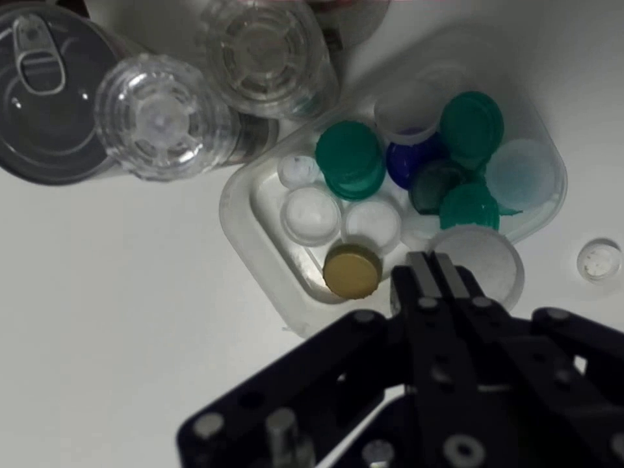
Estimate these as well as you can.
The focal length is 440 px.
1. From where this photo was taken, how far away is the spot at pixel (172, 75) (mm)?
Approx. 172 mm.
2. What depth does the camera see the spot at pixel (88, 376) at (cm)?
Approx. 34.9 cm.
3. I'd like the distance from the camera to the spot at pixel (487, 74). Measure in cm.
Approx. 27.3 cm.
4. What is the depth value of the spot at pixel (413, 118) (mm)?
Approx. 274 mm.
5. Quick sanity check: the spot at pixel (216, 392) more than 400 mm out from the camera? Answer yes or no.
No.
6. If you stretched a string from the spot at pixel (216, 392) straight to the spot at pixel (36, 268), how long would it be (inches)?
Approx. 6.2 in.
